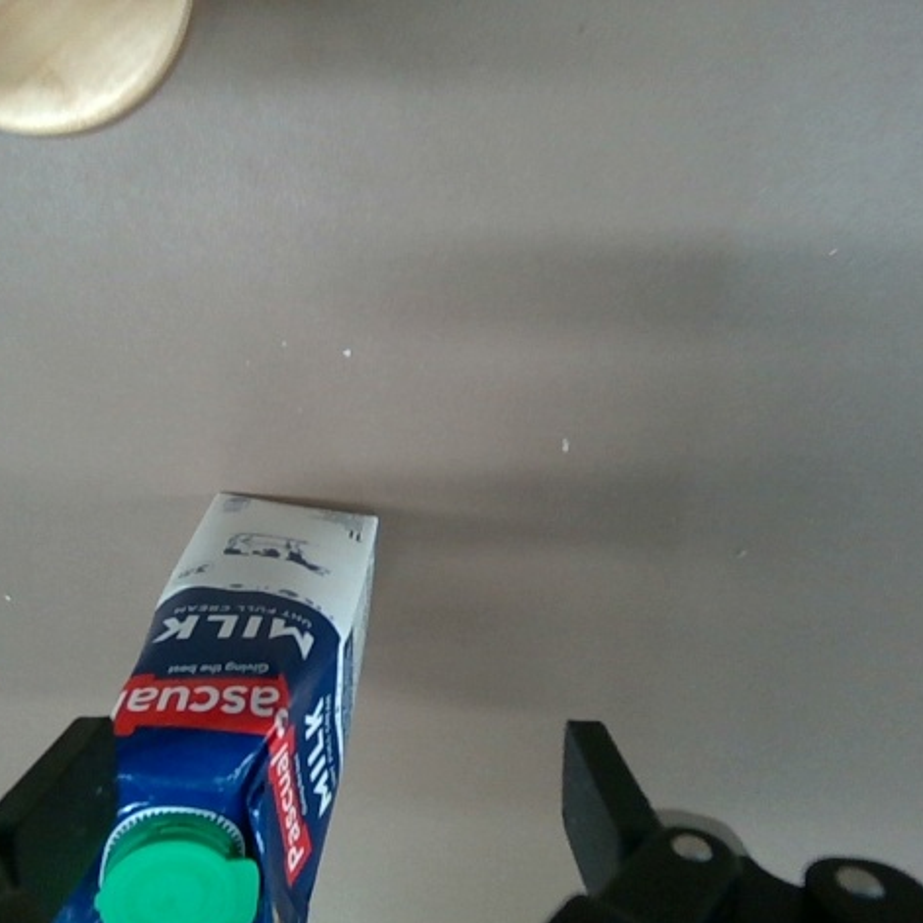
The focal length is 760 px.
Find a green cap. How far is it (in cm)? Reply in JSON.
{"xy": [179, 880], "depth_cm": 16.8}
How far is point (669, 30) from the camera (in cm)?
28.1
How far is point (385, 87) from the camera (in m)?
0.29
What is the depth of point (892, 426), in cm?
32.7
